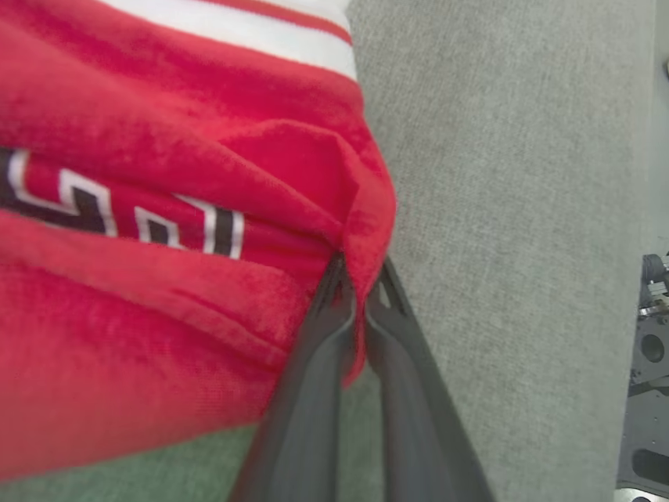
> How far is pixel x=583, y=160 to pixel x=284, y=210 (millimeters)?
~125 mm
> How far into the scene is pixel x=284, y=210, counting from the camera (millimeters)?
~106 mm
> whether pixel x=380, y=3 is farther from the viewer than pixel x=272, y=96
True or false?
true
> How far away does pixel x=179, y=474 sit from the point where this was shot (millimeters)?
~92 mm
